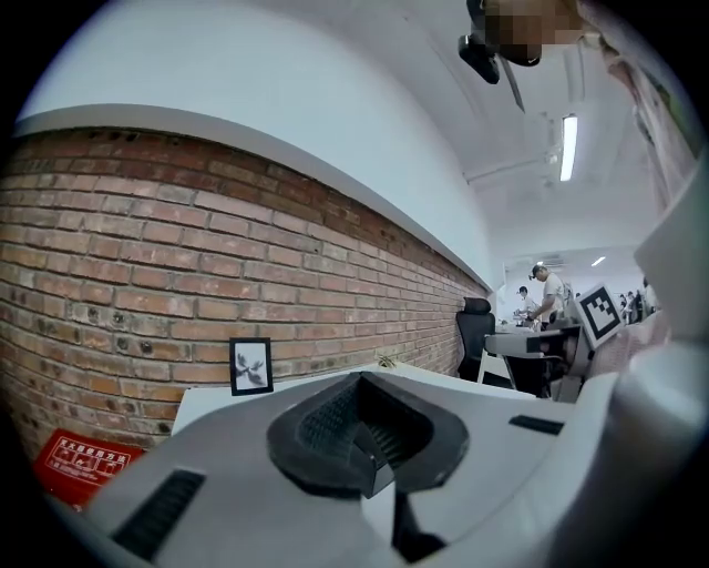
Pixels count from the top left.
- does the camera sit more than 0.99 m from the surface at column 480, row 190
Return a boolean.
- true
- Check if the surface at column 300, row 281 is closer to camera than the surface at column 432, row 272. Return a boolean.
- true
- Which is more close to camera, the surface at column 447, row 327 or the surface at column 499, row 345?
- the surface at column 499, row 345
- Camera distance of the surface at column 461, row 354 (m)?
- 1.48 m
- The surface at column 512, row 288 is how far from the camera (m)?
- 2.82 m
